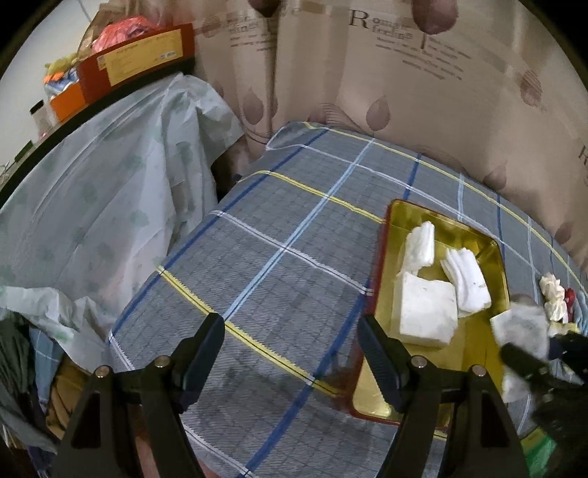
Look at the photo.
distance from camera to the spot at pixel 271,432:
14.6 centimetres.
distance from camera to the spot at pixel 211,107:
55.1 centimetres.
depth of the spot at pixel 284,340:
20.1 centimetres.
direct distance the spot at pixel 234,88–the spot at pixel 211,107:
10.0 centimetres.
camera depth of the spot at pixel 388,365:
7.3 centimetres.
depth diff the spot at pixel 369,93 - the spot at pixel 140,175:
-13.6 centimetres.
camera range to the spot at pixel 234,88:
49.6 centimetres.
